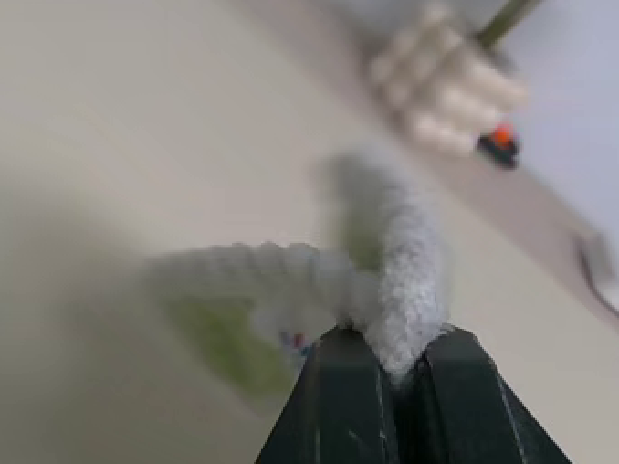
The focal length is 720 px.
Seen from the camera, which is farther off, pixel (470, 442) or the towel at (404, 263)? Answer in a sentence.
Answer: When pixel (470, 442) and the towel at (404, 263) are compared by camera distance, the farther is the towel at (404, 263).
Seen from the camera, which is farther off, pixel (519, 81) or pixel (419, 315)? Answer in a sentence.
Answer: When pixel (519, 81) and pixel (419, 315) are compared by camera distance, the farther is pixel (519, 81).
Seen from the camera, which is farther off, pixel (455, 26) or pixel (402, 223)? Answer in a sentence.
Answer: When pixel (455, 26) and pixel (402, 223) are compared by camera distance, the farther is pixel (455, 26).
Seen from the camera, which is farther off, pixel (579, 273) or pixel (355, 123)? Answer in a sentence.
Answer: When pixel (579, 273) and pixel (355, 123) are compared by camera distance, the farther is pixel (579, 273).
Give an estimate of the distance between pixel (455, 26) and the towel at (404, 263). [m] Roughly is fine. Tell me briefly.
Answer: Straight-line distance, pixel (455, 26) to the towel at (404, 263): 0.46 meters.
